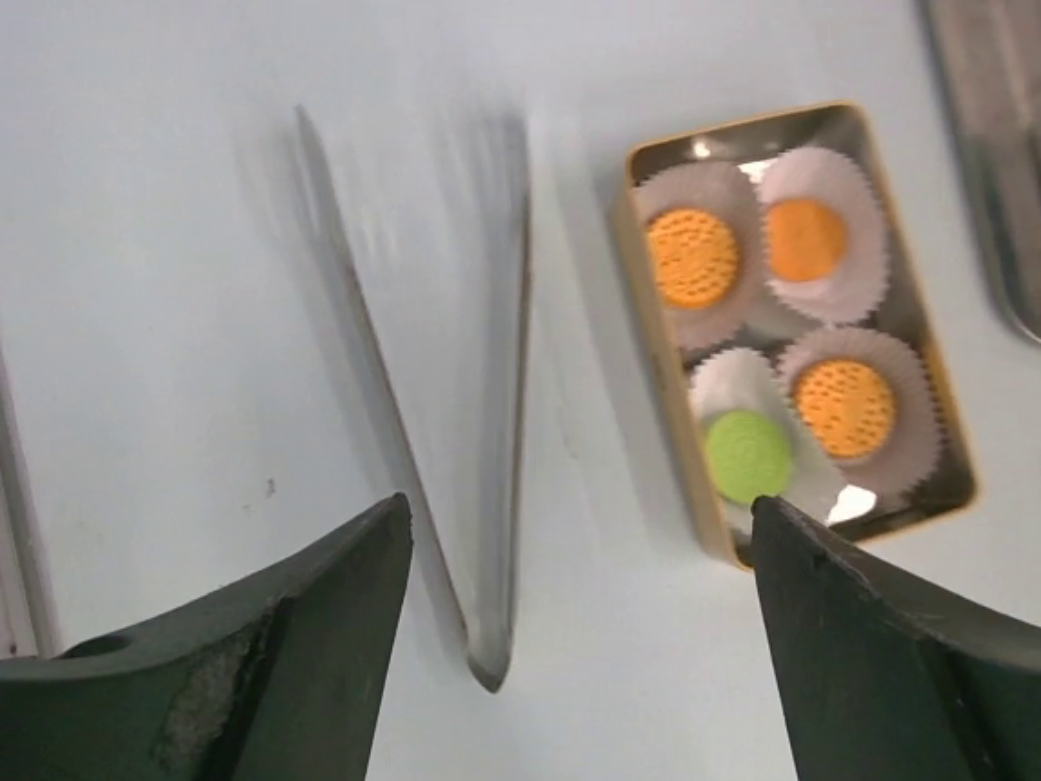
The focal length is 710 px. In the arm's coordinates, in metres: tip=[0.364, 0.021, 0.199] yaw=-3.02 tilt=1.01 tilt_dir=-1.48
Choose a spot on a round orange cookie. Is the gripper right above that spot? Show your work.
Round orange cookie: pixel (693, 244)
Where the gripper would land: (564, 518)
Gap right in the picture ≈ 0.061 m
Gap up in the picture ≈ 0.129 m
Picture right, in the arm's axes = (cos(yaw), sin(yaw)) = (cos(-3.02), sin(-3.02)) = (-0.993, -0.121)
Picture up, in the arm's axes = (-sin(yaw), cos(yaw)) = (0.121, -0.993)
Move = gap right × picture right + gap up × picture up = 0.061 × (-0.993, -0.121) + 0.129 × (0.121, -0.993) = (-0.045, -0.135) m
Target = tip + move = (0.364, 0.021) + (-0.045, -0.135) = (0.319, -0.114) m
Distance to move = √((-0.045)² + (-0.135)²) = 0.142 m
Lined up (within 0.02 m)? 0.142 ≥ 0.02, so no
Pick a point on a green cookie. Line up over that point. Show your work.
Green cookie: pixel (749, 451)
Where the gripper would land: (564, 518)
Gap right in the picture ≈ 0.085 m
Gap up in the picture ≈ 0.030 m
Picture right, in the arm's axes = (cos(yaw), sin(yaw)) = (cos(-3.02), sin(-3.02)) = (-0.993, -0.121)
Picture up, in the arm's axes = (-sin(yaw), cos(yaw)) = (0.121, -0.993)
Move = gap right × picture right + gap up × picture up = 0.085 × (-0.993, -0.121) + 0.030 × (0.121, -0.993) = (-0.081, -0.040) m
Target = tip + move = (0.364, 0.021) + (-0.081, -0.040) = (0.283, -0.019) m
Distance to move = √((-0.081)² + (-0.040)²) = 0.090 m
Lined up already (within 0.02 m)? 0.090 ≥ 0.02, so no
